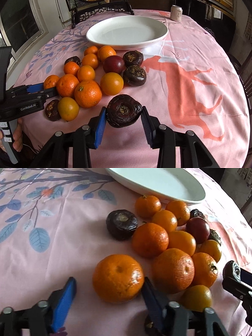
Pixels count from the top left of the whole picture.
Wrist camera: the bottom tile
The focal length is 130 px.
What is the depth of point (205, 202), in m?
0.25
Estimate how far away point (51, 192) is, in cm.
20.2
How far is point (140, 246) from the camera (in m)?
0.13
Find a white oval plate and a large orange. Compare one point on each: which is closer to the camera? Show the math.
White oval plate: pixel (152, 175), depth ≈ 26.8 cm
Large orange: pixel (118, 277), depth ≈ 9.7 cm
Depths: 9.7 < 26.8
Closer to the camera: large orange
